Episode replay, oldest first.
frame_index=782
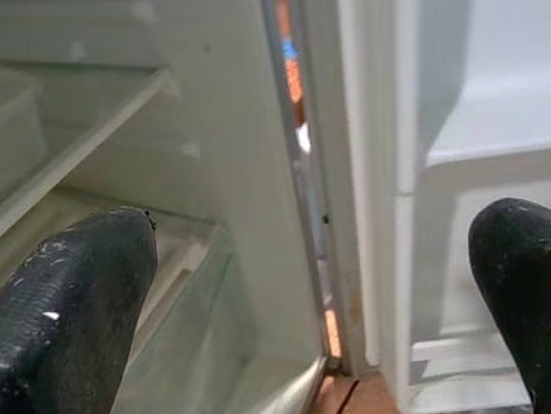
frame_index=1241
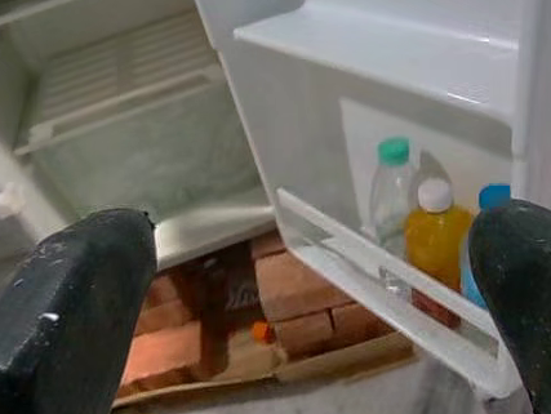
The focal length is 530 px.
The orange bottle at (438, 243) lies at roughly 48.0 cm from the camera.
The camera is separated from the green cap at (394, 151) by 48.5 cm.
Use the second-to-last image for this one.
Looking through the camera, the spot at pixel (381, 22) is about 26.8 cm away.
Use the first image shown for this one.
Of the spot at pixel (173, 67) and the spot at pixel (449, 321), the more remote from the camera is the spot at pixel (449, 321).
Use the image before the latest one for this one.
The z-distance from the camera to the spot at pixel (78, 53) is 43.7 cm.
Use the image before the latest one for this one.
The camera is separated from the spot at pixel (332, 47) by 34.6 cm.
